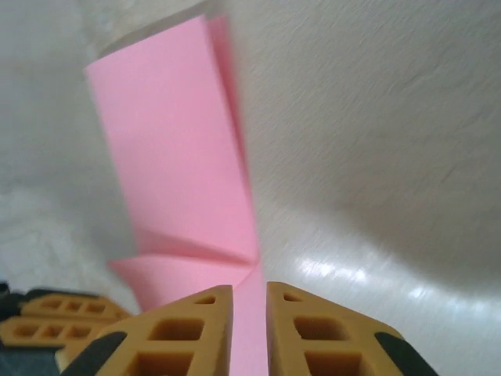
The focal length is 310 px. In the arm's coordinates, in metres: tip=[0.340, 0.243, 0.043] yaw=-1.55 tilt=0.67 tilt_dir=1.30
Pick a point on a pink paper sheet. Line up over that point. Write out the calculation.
Pink paper sheet: pixel (164, 90)
Where the gripper would land: (306, 251)
Error right in the picture ≈ -0.078 m
Error up in the picture ≈ 0.062 m
Picture right, in the arm's axes = (cos(yaw), sin(yaw)) = (cos(-1.55), sin(-1.55)) = (0.021, -1.000)
Picture up, in the arm's axes = (-sin(yaw), cos(yaw)) = (1.000, 0.021)
Move = error right × picture right + error up × picture up = -0.078 × (0.021, -1.000) + 0.062 × (1.000, 0.021) = (0.060, 0.079) m
New position = tip + move = (0.340, 0.243) + (0.060, 0.079) = (0.400, 0.322) m
Length of the move = √(0.060² + 0.079²) = 0.099 m
Lined up to begin with (within 0.02 m)? 0.099 ≥ 0.02, so no
